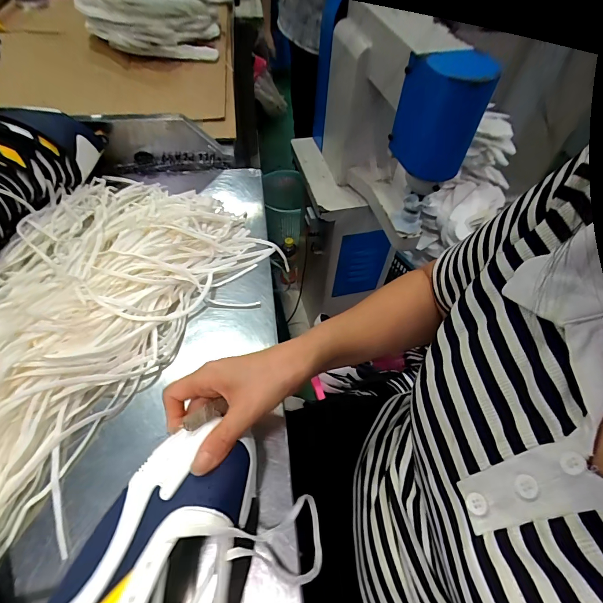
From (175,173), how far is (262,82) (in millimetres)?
1729

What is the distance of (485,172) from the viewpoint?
118.5 centimetres

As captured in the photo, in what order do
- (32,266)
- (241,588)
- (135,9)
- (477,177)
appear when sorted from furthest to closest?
(477,177), (135,9), (32,266), (241,588)

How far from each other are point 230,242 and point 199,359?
0.181 meters

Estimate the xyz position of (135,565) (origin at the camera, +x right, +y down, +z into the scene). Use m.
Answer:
(-0.108, 0.172, 0.228)

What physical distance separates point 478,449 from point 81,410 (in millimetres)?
376

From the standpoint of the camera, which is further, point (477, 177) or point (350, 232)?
point (477, 177)

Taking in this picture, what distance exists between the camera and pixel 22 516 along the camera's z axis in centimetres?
31.2

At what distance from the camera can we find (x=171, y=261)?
46.2 cm

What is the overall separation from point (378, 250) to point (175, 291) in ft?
1.940

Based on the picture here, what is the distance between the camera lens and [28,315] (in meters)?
0.388

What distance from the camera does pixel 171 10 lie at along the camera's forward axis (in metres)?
0.864

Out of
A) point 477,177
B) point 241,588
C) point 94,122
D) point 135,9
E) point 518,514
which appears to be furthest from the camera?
point 477,177

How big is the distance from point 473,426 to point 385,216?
0.546 m

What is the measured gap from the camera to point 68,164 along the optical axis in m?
0.521

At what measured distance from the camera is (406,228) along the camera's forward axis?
2.146 ft

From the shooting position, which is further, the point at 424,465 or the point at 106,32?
the point at 106,32

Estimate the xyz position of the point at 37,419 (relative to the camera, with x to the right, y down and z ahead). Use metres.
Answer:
(-0.266, 0.119, 0.354)

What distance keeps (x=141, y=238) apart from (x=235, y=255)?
12.4 centimetres

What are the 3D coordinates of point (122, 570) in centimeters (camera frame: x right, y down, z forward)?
(-11.8, 17.8, 23.2)

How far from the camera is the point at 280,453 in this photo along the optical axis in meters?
0.361

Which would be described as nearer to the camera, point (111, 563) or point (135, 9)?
point (111, 563)

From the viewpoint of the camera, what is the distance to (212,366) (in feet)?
0.950
